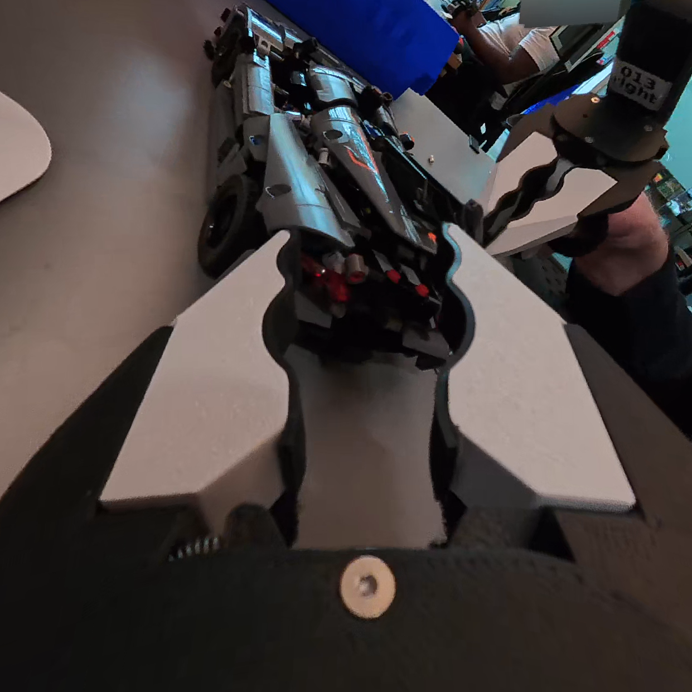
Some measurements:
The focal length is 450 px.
(1) Say the depth of the spot at column 22, row 1. Report lengths in m.
Solution: 0.208
(2) How far is the spot at column 178, row 408 from me, looking through this camera in m?
Solution: 0.079
(3) I'm checking: the spot at column 176, row 295 further than 0.13 m from the camera? True or false?
Solution: True.
(4) How far off is the spot at column 176, row 295 from the spot at column 22, row 1 in m?
Solution: 0.178
